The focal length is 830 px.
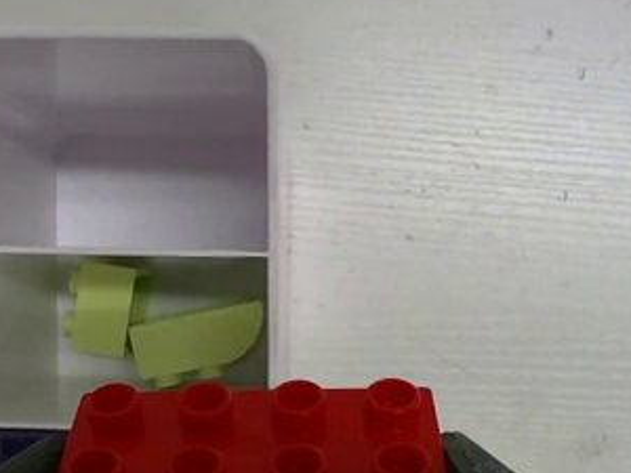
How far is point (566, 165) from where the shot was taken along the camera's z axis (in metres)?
0.317

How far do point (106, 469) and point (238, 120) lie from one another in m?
0.173

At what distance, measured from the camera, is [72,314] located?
0.287 meters

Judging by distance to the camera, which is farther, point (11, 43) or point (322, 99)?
point (322, 99)

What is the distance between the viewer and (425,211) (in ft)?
1.044

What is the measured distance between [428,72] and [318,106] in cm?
4.2

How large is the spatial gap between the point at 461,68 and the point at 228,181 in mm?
96

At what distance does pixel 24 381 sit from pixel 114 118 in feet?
0.313

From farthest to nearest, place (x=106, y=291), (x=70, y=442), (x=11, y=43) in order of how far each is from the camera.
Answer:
(x=106, y=291)
(x=11, y=43)
(x=70, y=442)

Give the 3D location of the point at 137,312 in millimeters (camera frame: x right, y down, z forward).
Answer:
(-65, 28, 302)

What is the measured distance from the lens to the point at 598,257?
31.6 centimetres

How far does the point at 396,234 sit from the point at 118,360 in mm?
115

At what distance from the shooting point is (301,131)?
320 mm

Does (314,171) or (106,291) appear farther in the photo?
(314,171)

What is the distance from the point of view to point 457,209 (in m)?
0.318

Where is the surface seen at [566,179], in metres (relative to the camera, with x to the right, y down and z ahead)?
(0.093, -0.020, 0.317)

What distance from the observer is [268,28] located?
0.322 meters

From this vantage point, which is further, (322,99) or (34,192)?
(322,99)

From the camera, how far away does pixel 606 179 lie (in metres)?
0.316

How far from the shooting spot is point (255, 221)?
317mm

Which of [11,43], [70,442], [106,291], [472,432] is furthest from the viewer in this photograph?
[472,432]

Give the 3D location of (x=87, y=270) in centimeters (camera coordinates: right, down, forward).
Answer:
(-7.9, 1.2, 28.6)
